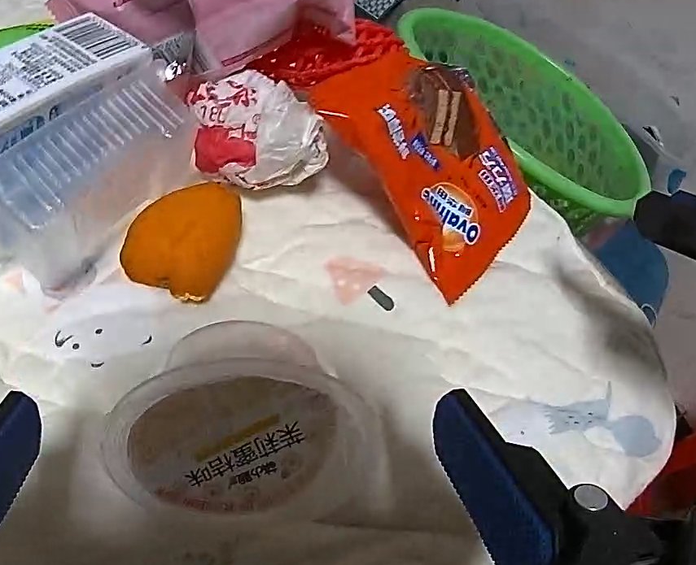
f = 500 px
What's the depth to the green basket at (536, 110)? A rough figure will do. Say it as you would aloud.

fifty-two centimetres

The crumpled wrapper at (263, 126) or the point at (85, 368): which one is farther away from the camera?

the crumpled wrapper at (263, 126)

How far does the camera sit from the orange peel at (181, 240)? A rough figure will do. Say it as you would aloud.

seventeen centimetres

